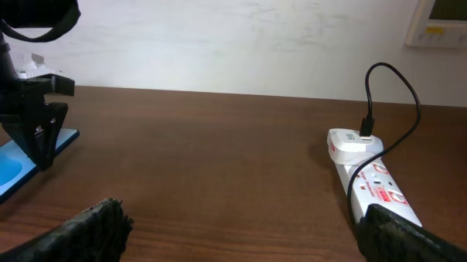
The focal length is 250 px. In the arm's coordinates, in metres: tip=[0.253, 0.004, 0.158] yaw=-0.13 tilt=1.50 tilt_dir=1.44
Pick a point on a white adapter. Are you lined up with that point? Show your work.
White adapter: pixel (352, 148)
Where the gripper would land, going straight down: below the picture
Gap right in the picture ~ 0.150 m
Gap up in the picture ~ 0.218 m
Picture right, in the arm's axes = (cos(yaw), sin(yaw)) = (cos(-0.13), sin(-0.13)) = (0.992, -0.130)
Picture up, in the arm's axes = (-sin(yaw), cos(yaw)) = (0.130, 0.992)
Move = gap right * picture right + gap up * picture up = 0.150 * (0.992, -0.130) + 0.218 * (0.130, 0.992) = (0.177, 0.197) m
Goal = tip + move = (0.253, 0.004) + (0.177, 0.197) = (0.430, 0.201) m
Distance to move = sqrt(0.177**2 + 0.197**2) = 0.265 m
Lined up (within 0.02 m)? 0.265 >= 0.02, so no
